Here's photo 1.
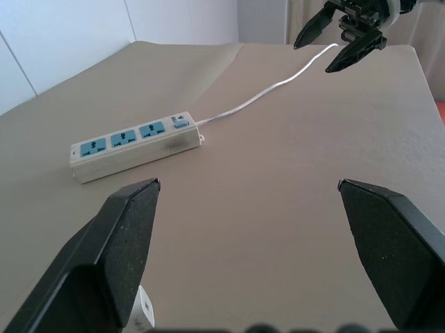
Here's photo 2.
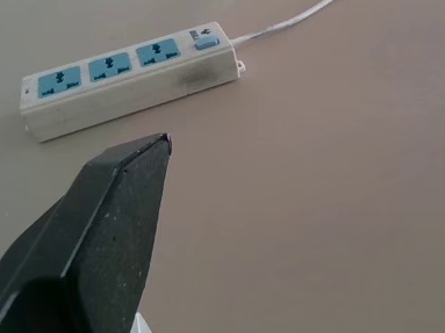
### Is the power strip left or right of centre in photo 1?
left

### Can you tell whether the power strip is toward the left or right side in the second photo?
left

